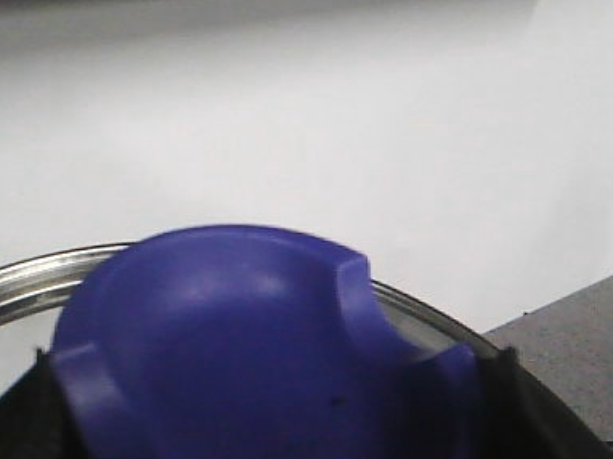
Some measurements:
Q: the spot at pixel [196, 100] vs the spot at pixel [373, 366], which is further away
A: The spot at pixel [196, 100]
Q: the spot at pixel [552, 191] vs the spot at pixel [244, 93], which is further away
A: The spot at pixel [552, 191]
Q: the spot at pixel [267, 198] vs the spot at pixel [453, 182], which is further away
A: The spot at pixel [453, 182]
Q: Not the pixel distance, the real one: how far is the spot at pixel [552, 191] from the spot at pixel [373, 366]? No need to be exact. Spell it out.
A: Forty-seven centimetres
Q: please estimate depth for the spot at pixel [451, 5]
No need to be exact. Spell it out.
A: Forty-three centimetres
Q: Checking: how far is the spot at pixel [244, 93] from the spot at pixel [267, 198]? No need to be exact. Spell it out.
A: Six centimetres
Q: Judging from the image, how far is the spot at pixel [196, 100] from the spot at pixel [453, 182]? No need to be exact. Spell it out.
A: Twenty centimetres
